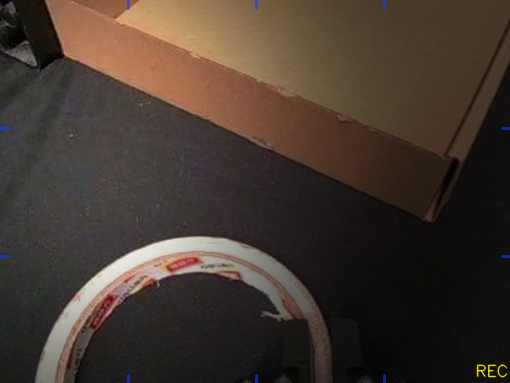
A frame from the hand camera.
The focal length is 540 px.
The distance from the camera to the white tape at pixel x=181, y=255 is one hundred ninety-seven millimetres.
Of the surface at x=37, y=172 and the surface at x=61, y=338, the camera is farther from the surface at x=37, y=172.
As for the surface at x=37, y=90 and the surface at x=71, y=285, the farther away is the surface at x=37, y=90.
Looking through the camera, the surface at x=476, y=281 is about one hundred ninety-eight millimetres away.
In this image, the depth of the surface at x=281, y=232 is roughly two hundred thirteen millimetres.
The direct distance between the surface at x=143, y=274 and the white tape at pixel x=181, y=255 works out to fifteen millimetres.
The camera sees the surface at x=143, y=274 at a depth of one hundred ninety-seven millimetres.
